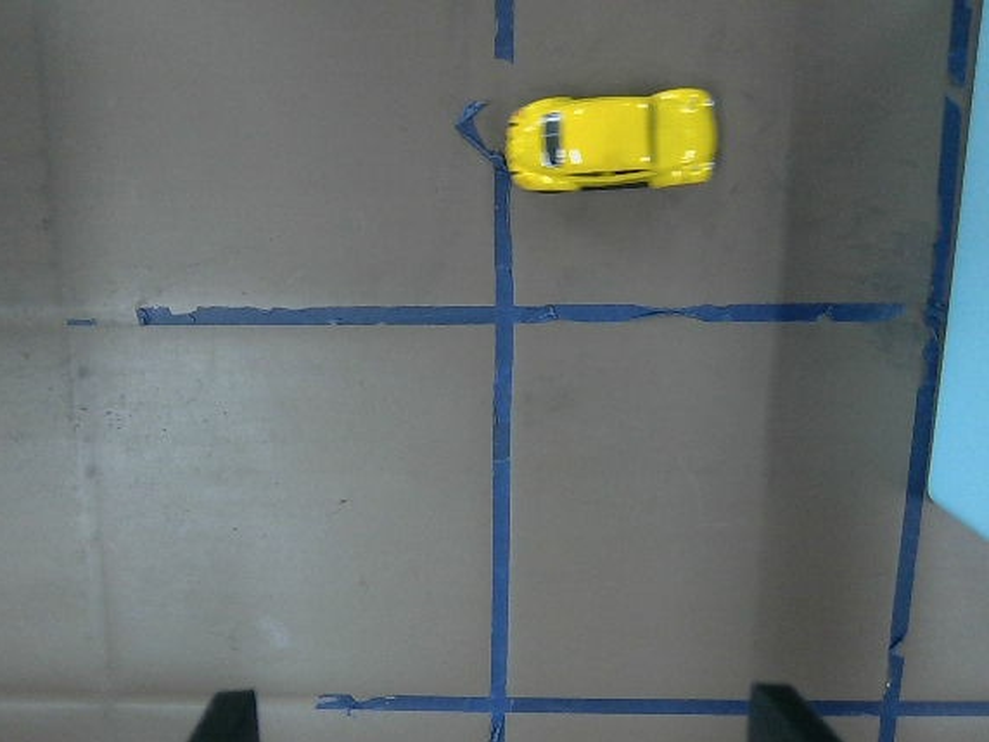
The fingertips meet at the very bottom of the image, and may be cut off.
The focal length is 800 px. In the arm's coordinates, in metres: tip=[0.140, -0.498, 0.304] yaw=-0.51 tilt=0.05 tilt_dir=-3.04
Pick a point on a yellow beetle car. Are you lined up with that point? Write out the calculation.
Yellow beetle car: pixel (656, 139)
Spot straight below the gripper: (485, 449)
Error right in the image ≈ 0.088 m
Error up in the image ≈ 0.166 m
Image right, in the arm's axes = (cos(yaw), sin(yaw)) = (cos(-0.51), sin(-0.51)) = (0.873, -0.488)
Image up, in the arm's axes = (-sin(yaw), cos(yaw)) = (0.488, 0.873)
Move = error right · image right + error up · image up = 0.088 · (0.873, -0.488) + 0.166 · (0.488, 0.873) = (0.158, 0.102) m
Goal = tip + move = (0.140, -0.498) + (0.158, 0.102) = (0.298, -0.396) m
Distance to move = √(0.158² + 0.102²) = 0.188 m
Lined up (within 0.02 m)? 0.188 ≥ 0.02, so no
